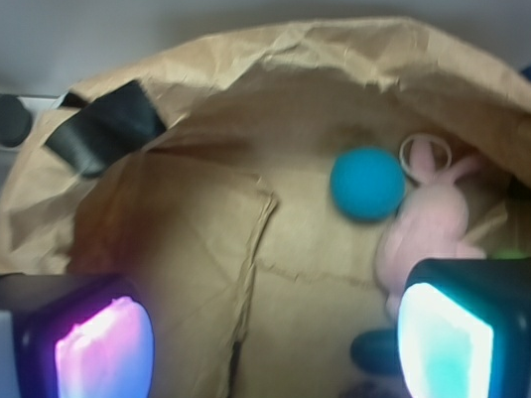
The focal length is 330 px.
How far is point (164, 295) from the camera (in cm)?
19.6
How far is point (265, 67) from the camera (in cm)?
12.0
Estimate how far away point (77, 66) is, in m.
0.223
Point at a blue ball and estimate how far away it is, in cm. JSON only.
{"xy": [368, 183], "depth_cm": 16.9}
